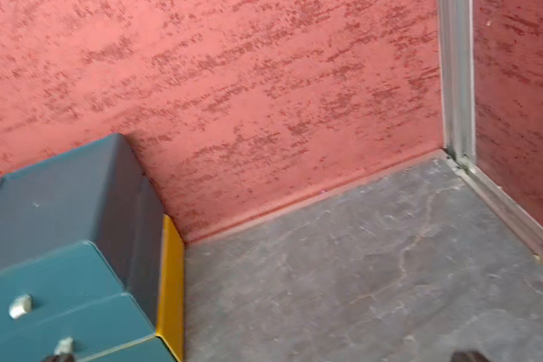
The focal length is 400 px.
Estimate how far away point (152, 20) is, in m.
0.513
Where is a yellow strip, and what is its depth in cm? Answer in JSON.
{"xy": [169, 312], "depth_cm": 50.6}
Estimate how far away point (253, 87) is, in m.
0.582
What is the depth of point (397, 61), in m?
0.600
